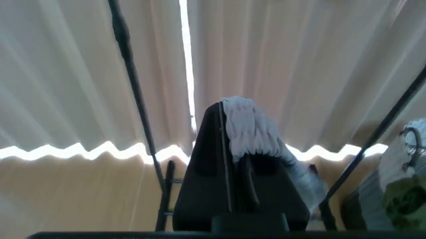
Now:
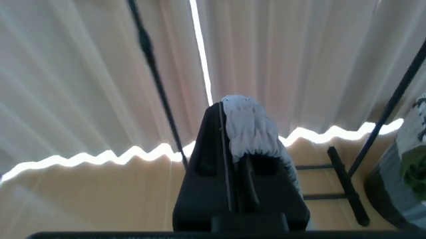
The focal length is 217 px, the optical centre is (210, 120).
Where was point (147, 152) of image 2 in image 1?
[120, 150]
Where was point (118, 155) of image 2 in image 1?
[88, 150]
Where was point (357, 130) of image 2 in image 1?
[338, 151]
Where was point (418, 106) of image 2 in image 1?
[404, 135]
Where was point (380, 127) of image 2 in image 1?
[365, 150]
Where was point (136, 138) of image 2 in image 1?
[109, 134]
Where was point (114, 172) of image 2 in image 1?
[82, 168]
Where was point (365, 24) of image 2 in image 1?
[359, 44]
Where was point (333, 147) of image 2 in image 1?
[313, 166]
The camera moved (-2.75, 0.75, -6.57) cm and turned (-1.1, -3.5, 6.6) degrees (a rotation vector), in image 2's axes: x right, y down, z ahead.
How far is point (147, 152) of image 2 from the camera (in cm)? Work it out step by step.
In image 1: (120, 150)
Lens distortion: small
With the camera's turn undone = (120, 150) rotated by (1.1, 3.5, -6.6) degrees = (139, 154)
Shift in x = 139 - 147 = -8 px, too small to triangulate
Depth ≈ 136.2 cm
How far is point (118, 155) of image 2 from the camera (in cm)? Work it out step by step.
In image 1: (88, 150)
Lens distortion: small
With the camera's turn undone = (88, 150) rotated by (1.1, 3.5, -6.6) degrees = (109, 158)
Shift in x = 109 - 118 = -9 px, too small to triangulate
Depth ≈ 136.9 cm
